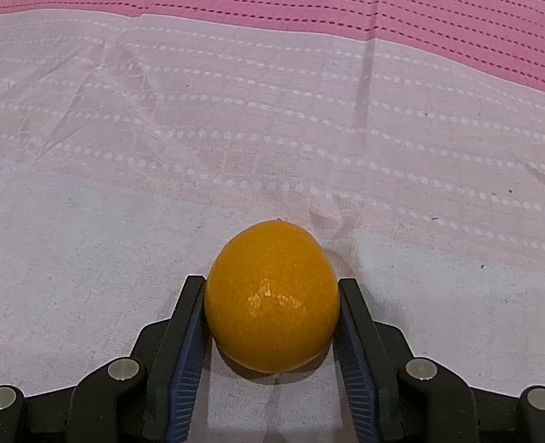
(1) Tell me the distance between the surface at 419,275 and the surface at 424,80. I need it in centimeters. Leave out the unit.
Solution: 11.2
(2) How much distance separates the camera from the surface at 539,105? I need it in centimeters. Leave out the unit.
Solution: 18.9
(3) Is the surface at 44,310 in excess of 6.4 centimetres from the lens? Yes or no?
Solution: yes
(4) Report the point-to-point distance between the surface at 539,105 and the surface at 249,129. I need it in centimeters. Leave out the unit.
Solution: 16.0
